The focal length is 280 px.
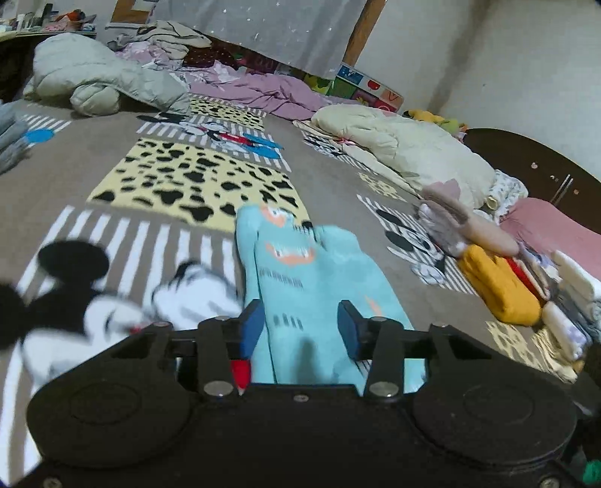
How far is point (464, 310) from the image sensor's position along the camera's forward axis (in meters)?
0.397

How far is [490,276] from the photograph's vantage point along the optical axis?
46.4 cm

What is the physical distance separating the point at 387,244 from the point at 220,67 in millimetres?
1102

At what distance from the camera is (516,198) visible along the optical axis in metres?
0.967

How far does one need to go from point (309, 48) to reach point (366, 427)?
65.53 inches

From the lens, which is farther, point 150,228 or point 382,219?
point 382,219

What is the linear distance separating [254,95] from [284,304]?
3.648 ft

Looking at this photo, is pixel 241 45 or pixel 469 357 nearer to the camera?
pixel 469 357

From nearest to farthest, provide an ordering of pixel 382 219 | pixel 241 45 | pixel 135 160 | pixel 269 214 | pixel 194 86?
pixel 269 214, pixel 135 160, pixel 382 219, pixel 194 86, pixel 241 45

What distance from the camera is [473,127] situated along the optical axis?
4.654 feet

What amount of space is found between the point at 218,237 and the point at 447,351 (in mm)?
264

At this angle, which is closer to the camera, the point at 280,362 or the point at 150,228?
the point at 280,362

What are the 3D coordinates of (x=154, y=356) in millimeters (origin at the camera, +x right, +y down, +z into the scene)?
(-43, 33, 68)

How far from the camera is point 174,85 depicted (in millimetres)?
621

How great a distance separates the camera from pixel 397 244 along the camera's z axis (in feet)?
1.617

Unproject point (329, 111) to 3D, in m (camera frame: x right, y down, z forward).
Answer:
(0.114, -0.552, 1.094)

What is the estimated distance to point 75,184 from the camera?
256 mm

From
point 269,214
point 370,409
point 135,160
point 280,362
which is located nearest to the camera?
point 370,409

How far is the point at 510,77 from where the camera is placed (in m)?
1.124

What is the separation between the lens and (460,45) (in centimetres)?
144.9

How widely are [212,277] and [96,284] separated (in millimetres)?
106

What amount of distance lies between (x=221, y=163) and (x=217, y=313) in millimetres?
327

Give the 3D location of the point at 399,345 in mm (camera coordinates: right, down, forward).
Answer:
(31, 33, 81)
